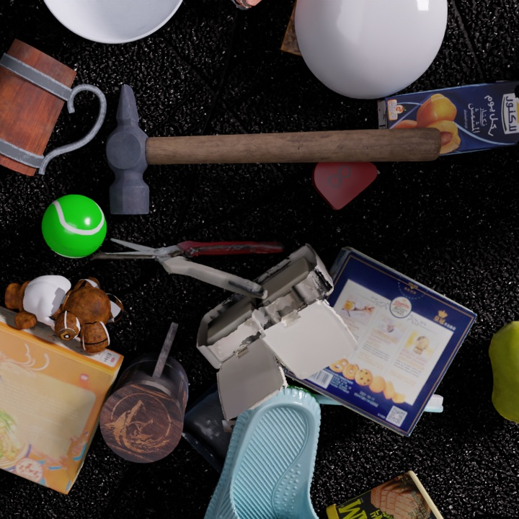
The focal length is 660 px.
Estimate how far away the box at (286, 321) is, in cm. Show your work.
Opposite edges: (203, 355), (333, 282)
Actual span ≈ 14.0 cm
Span in pixels = √((333 − 203)² + (355 − 282)²) = 149 px
Depth = focal length × actual span / span in pixels = 660 × 14.0 / 149 = 62.0 cm
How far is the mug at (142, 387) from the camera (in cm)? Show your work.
Opposite edges: (177, 324), (105, 443)
Actual span ≈ 14.3 cm
Span in pixels = √((177 − 105)² + (443 − 324)²) = 139 px
Depth = focal length × actual span / span in pixels = 660 × 14.3 / 139 = 67.9 cm
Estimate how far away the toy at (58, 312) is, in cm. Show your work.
Opposite edges: (9, 284), (114, 321)
Actual span ≈ 11.6 cm
Span in pixels = √((114 − 9)² + (321 − 284)²) = 111 px
Depth = focal length × actual span / span in pixels = 660 × 11.6 / 111 = 69.0 cm
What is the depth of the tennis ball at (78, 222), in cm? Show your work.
Opposite edges: (41, 226), (107, 226)
Actual span ≈ 6.7 cm
Span in pixels = 107 − 41 = 66 px
Depth = focal length × actual span / span in pixels = 660 × 6.7 / 66 = 67.0 cm
